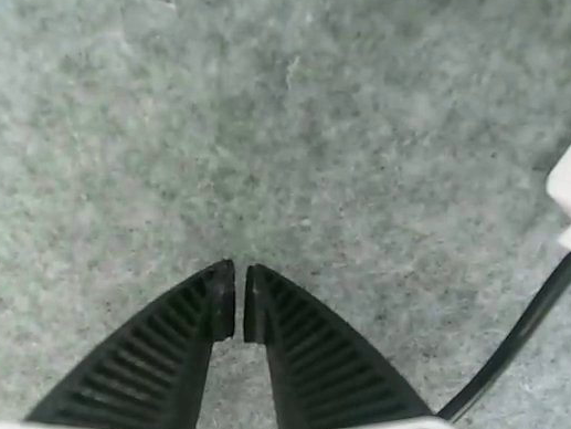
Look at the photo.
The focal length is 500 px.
Question: How far away does pixel 14,252 sit from the point where this was shot (cm)?
Answer: That's 12.3 cm.

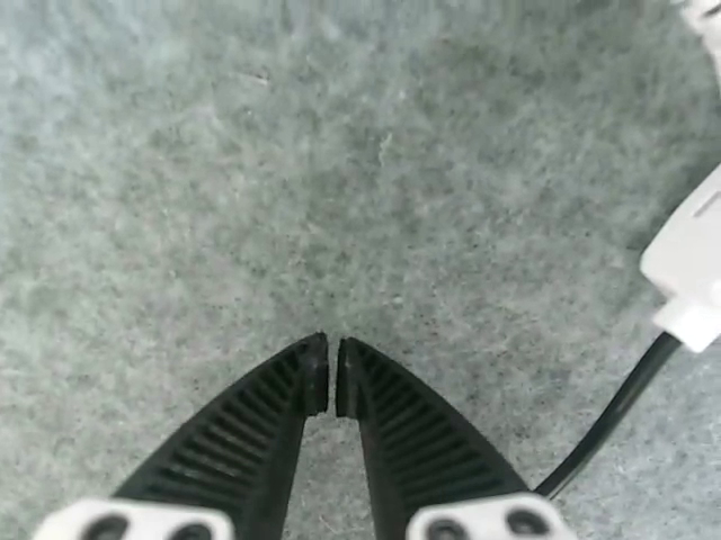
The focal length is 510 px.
Question: How far away does pixel 104,260 sit from the point where this was shot (cm)?
Answer: That's 11.9 cm.

